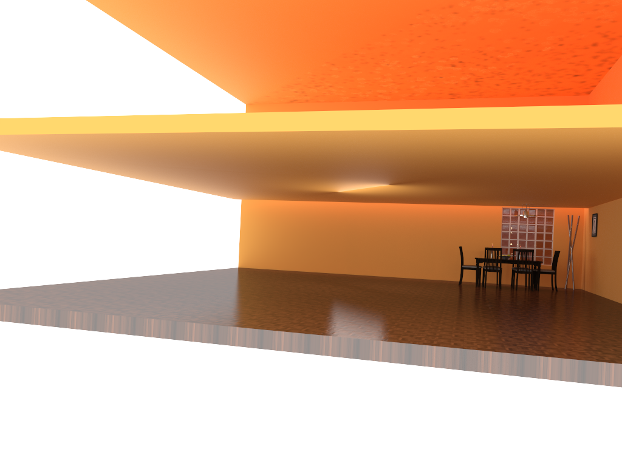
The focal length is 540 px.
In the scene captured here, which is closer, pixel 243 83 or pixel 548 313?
pixel 548 313

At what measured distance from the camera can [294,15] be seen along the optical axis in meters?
8.19

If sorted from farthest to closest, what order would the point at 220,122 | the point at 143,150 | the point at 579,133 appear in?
1. the point at 143,150
2. the point at 220,122
3. the point at 579,133

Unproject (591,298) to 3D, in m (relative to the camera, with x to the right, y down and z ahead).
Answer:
(4.90, 1.14, 9.39)

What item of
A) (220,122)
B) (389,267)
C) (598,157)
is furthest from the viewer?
(389,267)

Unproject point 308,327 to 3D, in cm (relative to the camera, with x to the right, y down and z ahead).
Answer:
(-2, 85, 487)

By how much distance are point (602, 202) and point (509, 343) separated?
6650 mm

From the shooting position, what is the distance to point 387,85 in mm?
11585

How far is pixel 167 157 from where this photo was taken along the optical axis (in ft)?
21.5

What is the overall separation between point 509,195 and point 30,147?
7.29m

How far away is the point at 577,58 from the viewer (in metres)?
9.46

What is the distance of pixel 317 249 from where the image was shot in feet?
43.4

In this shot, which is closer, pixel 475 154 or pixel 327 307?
pixel 475 154

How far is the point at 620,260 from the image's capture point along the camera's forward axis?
28.8 feet

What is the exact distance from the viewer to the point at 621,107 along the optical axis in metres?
3.92

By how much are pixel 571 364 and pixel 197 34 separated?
25.5 feet

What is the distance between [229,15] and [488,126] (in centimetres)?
551

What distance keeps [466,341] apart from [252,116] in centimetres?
266

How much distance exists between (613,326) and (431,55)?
227 inches

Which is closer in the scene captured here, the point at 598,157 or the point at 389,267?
the point at 598,157

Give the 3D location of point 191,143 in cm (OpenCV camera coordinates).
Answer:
(-122, -91, 546)

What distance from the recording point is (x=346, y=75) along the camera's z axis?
1104 cm

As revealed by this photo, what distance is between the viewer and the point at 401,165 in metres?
6.36
